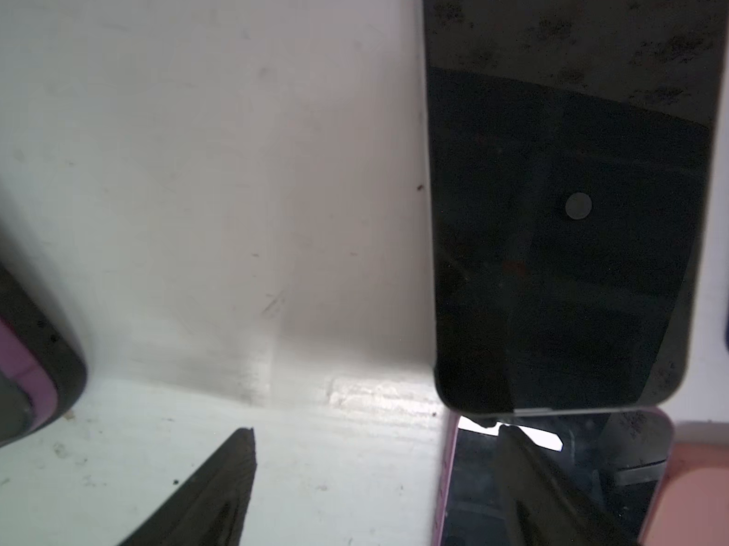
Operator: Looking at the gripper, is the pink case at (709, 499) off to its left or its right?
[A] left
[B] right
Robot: B
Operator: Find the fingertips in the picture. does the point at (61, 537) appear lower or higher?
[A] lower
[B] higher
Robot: A
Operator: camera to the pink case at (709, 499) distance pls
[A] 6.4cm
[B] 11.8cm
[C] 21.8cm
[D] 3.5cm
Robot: B
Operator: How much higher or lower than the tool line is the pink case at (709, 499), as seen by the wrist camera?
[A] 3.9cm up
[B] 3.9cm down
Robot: B
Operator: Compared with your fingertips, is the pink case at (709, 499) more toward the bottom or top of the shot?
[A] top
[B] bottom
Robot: B
